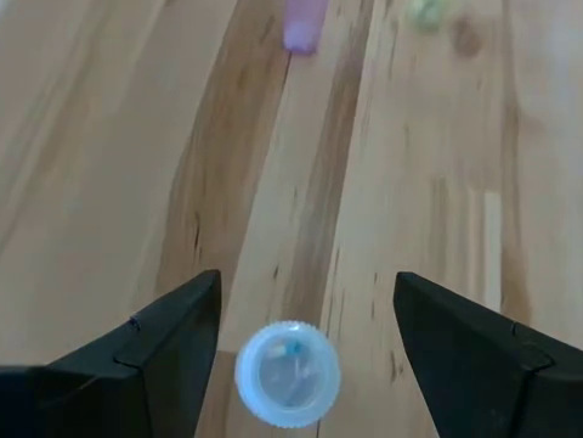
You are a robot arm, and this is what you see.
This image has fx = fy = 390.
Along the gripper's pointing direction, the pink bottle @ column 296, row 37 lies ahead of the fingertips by 16.2 centimeters.
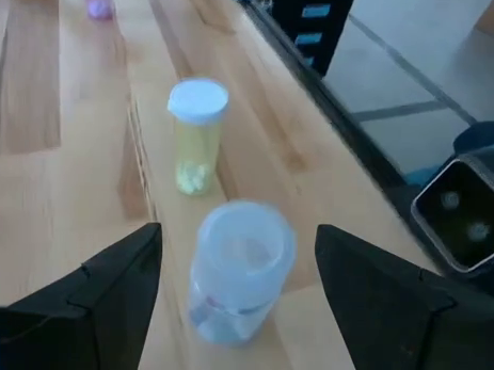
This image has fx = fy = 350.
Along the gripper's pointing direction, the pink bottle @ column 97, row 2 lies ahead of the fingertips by 25.4 centimeters.
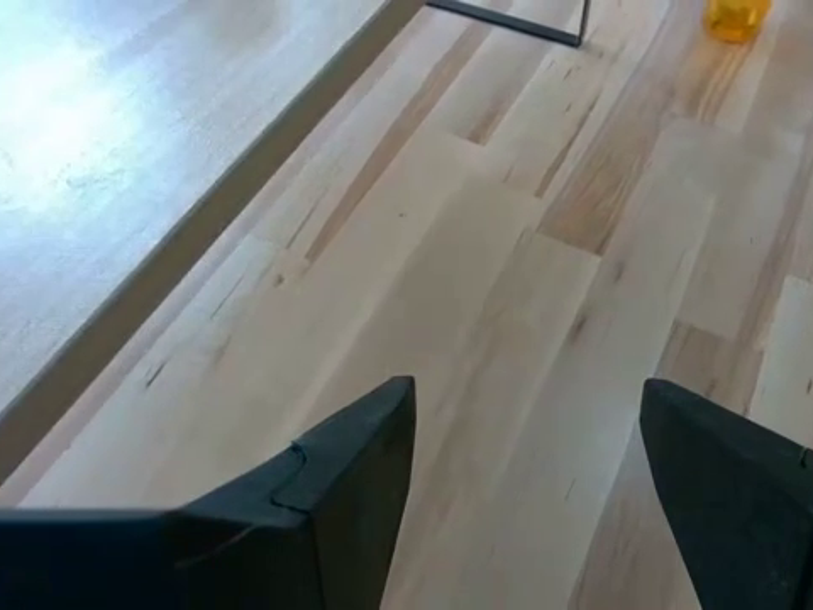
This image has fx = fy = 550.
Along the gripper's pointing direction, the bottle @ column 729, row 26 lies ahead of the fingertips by 31.4 centimeters.
